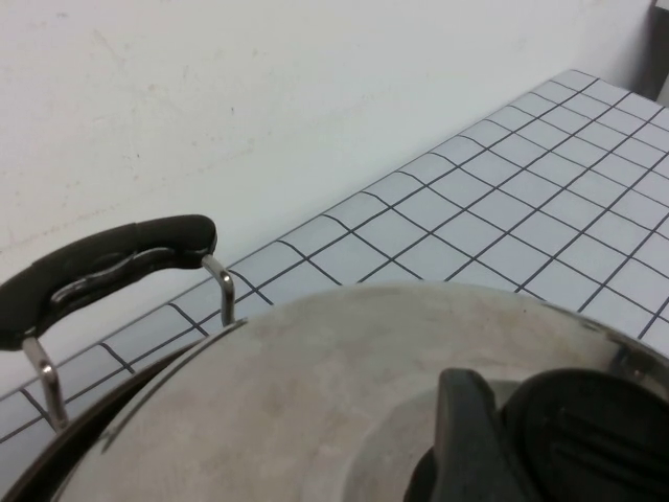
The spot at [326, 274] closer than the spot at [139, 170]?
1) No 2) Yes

1

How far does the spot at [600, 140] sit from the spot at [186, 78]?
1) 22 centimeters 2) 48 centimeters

2

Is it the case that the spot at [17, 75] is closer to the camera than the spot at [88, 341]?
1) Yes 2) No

1

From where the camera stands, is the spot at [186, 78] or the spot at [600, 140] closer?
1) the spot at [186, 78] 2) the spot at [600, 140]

1

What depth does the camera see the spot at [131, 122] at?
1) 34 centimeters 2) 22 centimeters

1

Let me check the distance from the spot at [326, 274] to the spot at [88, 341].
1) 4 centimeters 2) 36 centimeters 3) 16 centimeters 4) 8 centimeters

3

